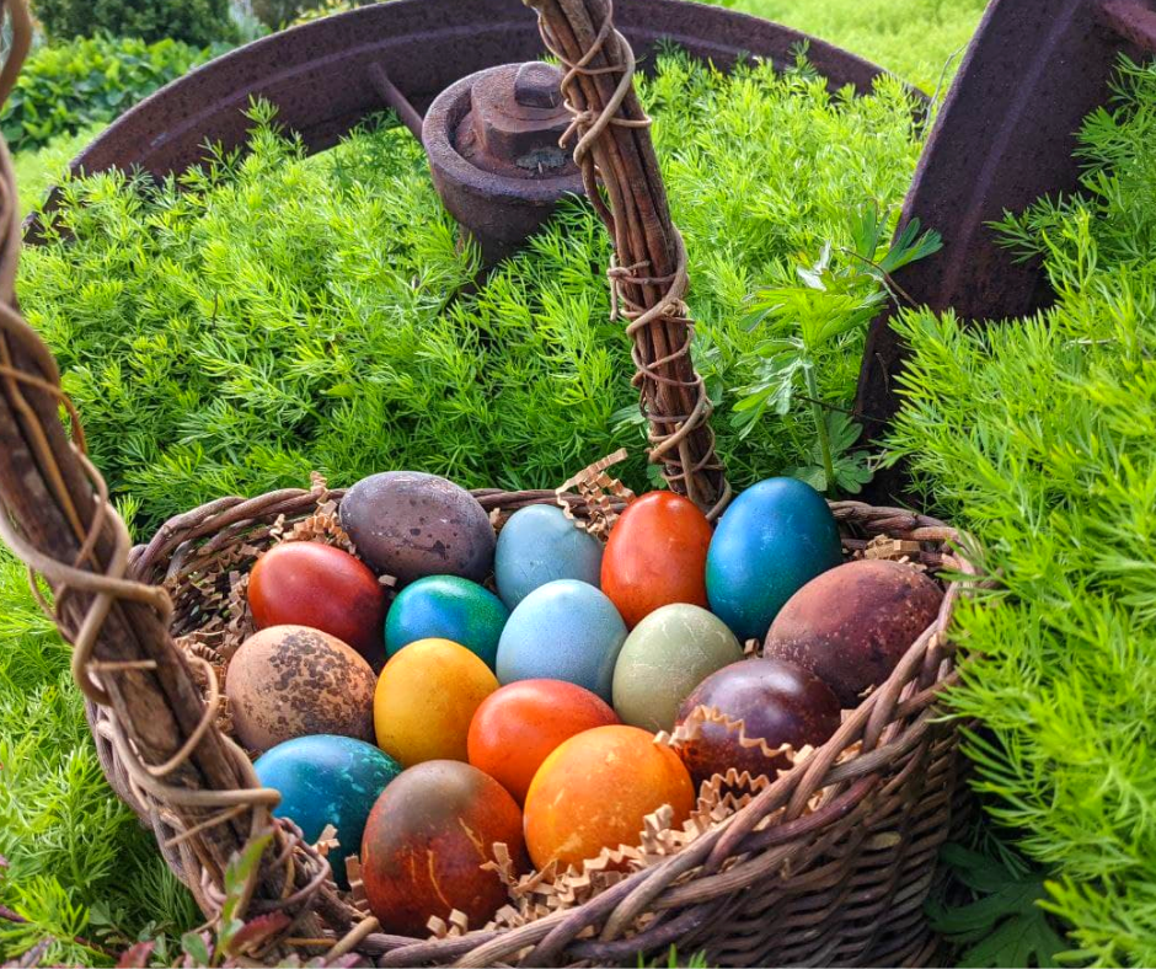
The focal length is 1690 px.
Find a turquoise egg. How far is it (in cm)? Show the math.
Position in the image: (768, 552)
Opposite edges: (723, 621), (811, 487)
Span in the image = √((811 - 723)² + (621 - 487)²) = 160 px
Real span ≈ 5.2 cm
Depth = focal length · real span / span in the image = 1690 · 5.2 / 160 = 54.9 cm
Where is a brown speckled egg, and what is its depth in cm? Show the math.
Position in the image: (855, 624)
Opposite edges: (766, 656), (937, 585)
Span in the image = √((937 - 766)² + (656 - 585)²) = 185 px
Real span ≈ 5.5 cm
Depth = focal length · real span / span in the image = 1690 · 5.5 / 185 = 50.2 cm
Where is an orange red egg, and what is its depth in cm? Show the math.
Position in the image: (601, 793)
Opposite edges: (525, 834), (678, 755)
Span in the image = √((678 - 525)² + (834 - 755)²) = 172 px
Real span ≈ 4.9 cm
Depth = focal length · real span / span in the image = 1690 · 4.9 / 172 = 48.1 cm
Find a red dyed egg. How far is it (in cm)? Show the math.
Position in the image: (438, 846)
Opposite edges: (386, 931), (482, 774)
Span in the image = √((482 - 386)² + (931 - 774)²) = 184 px
Real span ≈ 5.2 cm
Depth = focal length · real span / span in the image = 1690 · 5.2 / 184 = 47.8 cm
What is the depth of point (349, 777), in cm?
51.0
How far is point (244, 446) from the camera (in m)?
0.714
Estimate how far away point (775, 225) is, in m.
0.686
